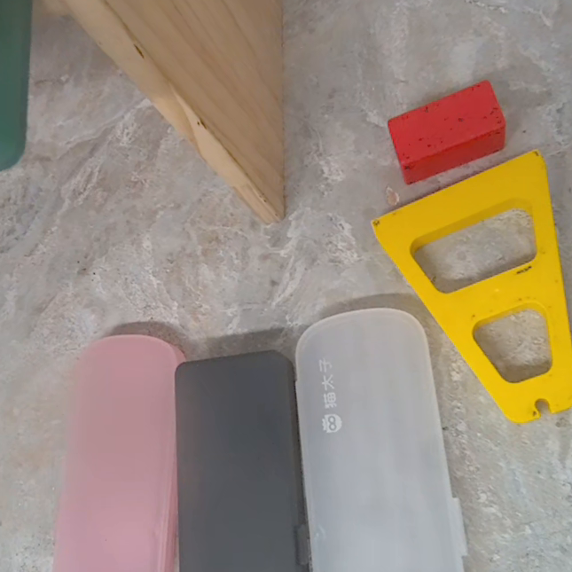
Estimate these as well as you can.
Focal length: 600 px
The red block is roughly 0.036 meters across.
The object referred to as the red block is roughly 0.059 meters long.
